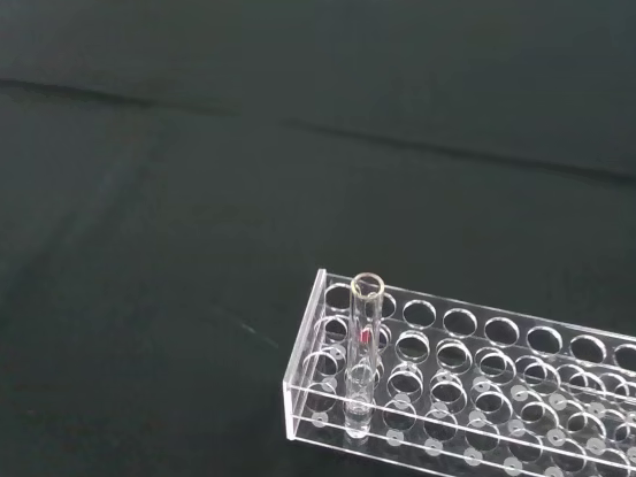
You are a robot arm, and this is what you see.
Operator: How far does the camera sit from pixel (270, 82) (cm)? Number only.
Robot: 66.2
Operator: How far does the camera sit from pixel (81, 133) (cm)? Number only.
Robot: 61.5
Operator: How far does the camera sit from pixel (273, 194) (cm)? Number only.
Robot: 57.0
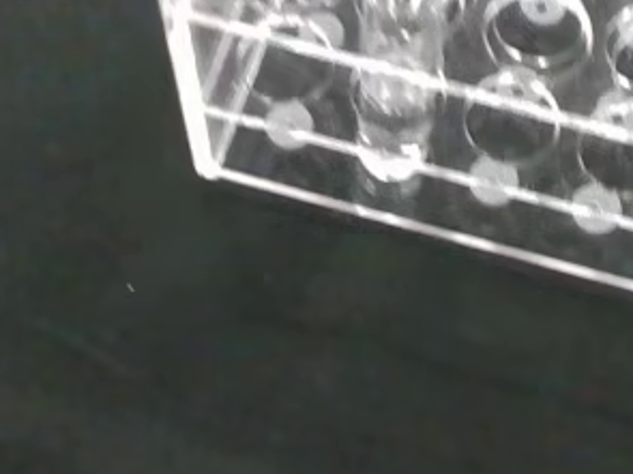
Operator: How far does the camera sit from pixel (256, 63) (cm)? Number only.
Robot: 29.6
Operator: How far does the camera sit from pixel (531, 226) (cm)? Number only.
Robot: 29.1
Operator: How far does the camera sit from pixel (393, 374) (cm)? Number only.
Robot: 28.0
